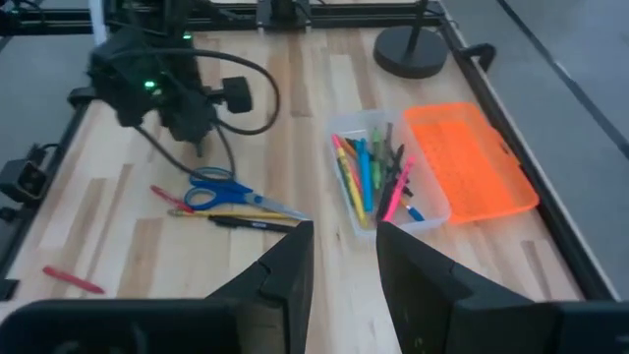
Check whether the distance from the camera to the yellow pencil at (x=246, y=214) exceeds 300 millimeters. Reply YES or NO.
YES

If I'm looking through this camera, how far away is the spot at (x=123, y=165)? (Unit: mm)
~498 millimeters

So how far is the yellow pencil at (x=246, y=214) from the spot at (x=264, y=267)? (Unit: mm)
~388 millimeters

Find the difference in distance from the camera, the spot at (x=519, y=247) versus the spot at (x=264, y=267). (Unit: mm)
~363 millimeters

